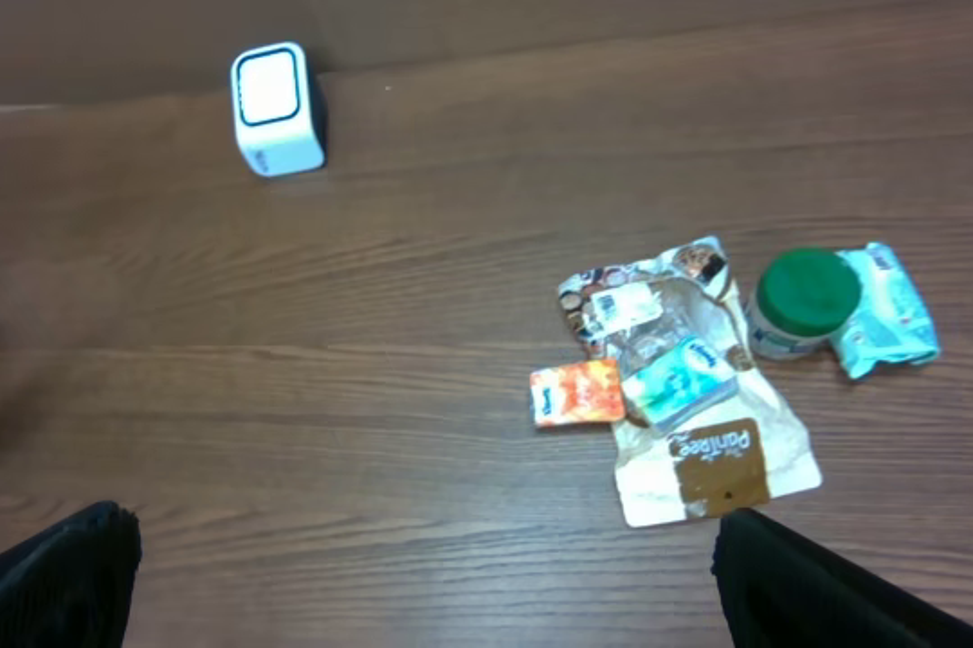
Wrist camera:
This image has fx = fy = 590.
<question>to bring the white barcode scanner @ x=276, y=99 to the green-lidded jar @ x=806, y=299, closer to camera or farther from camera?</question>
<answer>closer</answer>
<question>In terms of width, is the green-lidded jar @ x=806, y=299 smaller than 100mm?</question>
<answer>yep</answer>
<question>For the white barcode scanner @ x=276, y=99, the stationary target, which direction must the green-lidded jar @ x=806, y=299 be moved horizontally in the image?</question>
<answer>left</answer>
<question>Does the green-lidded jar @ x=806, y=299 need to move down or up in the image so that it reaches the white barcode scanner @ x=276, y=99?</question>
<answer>up</answer>
